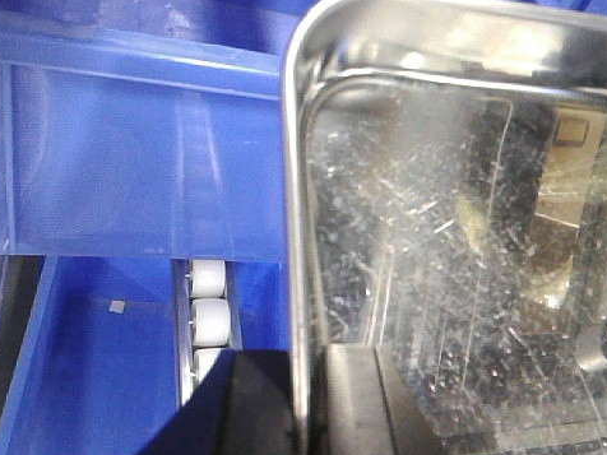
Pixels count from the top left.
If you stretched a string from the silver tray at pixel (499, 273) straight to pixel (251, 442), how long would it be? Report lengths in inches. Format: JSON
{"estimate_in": 4.2}

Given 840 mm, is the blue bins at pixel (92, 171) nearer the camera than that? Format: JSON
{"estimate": true}

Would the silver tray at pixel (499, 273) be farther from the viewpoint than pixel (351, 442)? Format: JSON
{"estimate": true}

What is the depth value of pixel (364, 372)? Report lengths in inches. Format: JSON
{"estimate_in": 4.0}

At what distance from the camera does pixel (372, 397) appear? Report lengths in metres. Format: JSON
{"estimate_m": 0.096}

